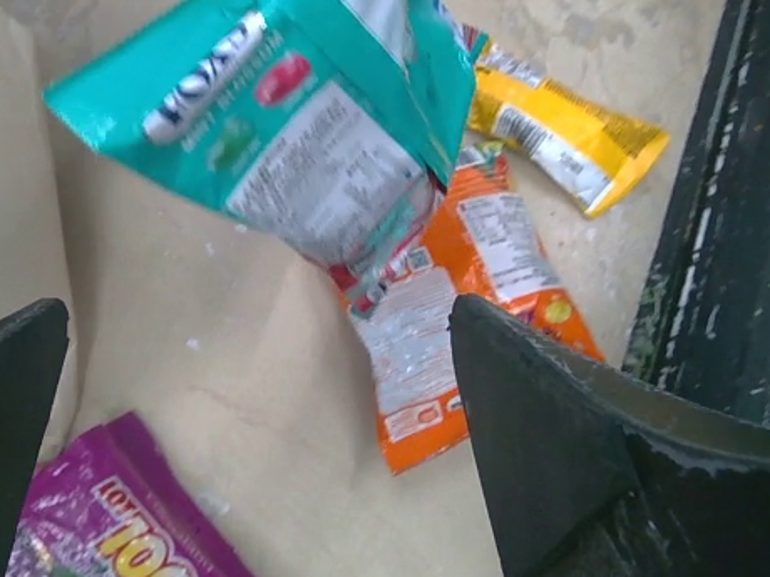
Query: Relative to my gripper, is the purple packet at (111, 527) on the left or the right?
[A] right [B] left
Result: B
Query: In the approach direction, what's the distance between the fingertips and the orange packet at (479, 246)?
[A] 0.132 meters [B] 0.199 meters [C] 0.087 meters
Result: A
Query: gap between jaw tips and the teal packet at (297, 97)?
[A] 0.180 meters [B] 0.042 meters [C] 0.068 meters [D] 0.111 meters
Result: C
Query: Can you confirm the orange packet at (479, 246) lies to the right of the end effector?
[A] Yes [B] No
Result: A
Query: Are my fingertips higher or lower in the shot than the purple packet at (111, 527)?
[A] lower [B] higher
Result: B
